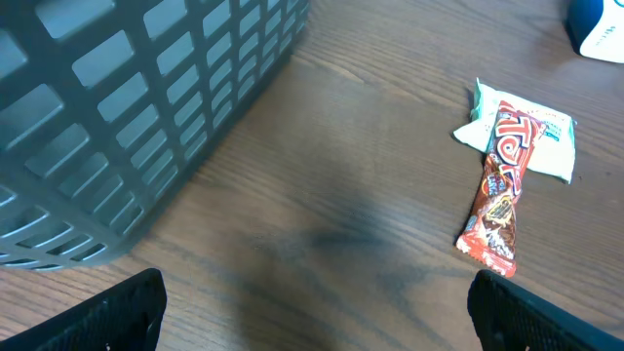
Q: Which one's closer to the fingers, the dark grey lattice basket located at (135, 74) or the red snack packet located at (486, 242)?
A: Of the dark grey lattice basket and the red snack packet, the fingers are closer to the dark grey lattice basket.
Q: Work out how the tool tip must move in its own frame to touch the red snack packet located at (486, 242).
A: In the end effector's own frame, reaching the red snack packet located at (486, 242) takes a move of 5.9 inches to the right, 3.9 inches down and 5.9 inches forward.
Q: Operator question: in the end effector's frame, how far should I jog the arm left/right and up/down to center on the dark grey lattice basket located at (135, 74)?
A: In gripper coordinates, pointing the fingers straight at the dark grey lattice basket located at (135, 74) calls for a shift of 3.3 inches to the left and 2.0 inches up.
